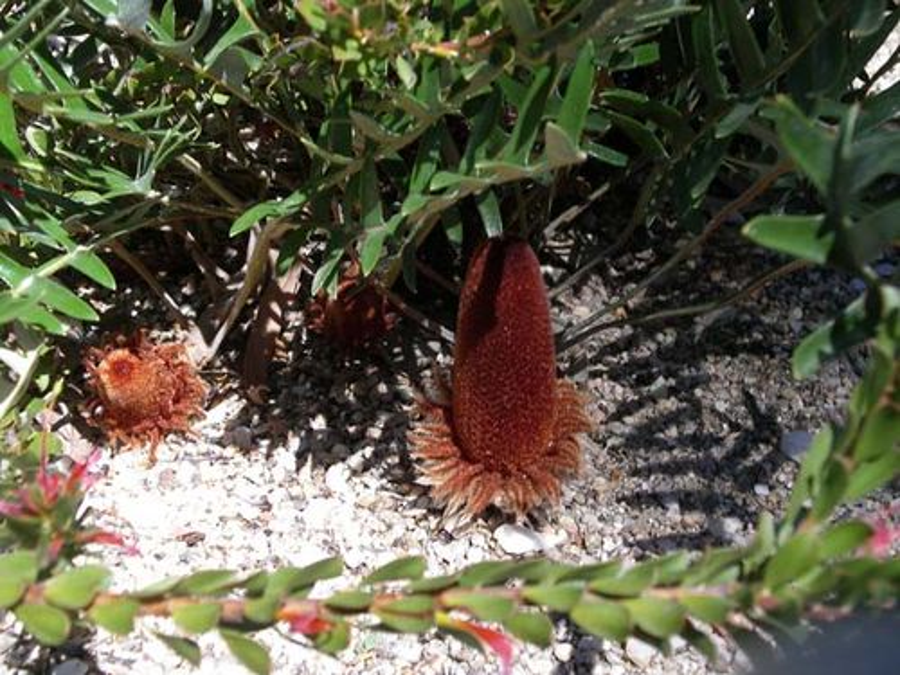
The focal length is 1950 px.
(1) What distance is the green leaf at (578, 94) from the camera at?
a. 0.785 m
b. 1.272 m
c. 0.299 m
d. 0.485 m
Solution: a.
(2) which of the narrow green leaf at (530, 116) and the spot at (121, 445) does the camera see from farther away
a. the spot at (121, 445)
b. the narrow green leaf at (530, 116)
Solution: a.
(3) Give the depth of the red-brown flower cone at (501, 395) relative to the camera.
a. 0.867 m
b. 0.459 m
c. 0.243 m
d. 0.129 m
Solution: a.
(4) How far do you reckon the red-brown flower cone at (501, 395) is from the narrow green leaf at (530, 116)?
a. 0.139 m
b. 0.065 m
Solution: a.
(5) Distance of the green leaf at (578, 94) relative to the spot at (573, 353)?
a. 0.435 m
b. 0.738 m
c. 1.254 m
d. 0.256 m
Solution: d.
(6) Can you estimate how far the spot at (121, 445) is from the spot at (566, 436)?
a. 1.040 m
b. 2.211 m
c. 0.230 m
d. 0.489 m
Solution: c.
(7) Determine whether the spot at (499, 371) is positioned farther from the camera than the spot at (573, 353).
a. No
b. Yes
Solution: a.
